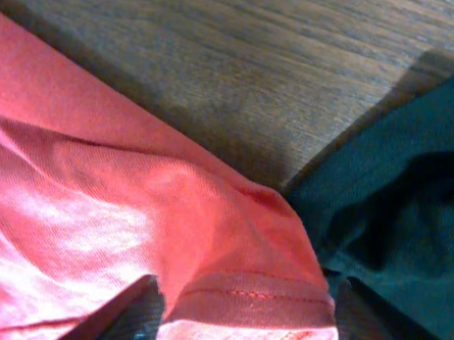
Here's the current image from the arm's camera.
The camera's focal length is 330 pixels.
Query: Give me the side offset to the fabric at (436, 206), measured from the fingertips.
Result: 6.7cm to the right.
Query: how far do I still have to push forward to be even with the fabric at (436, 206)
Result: About 3.0cm.
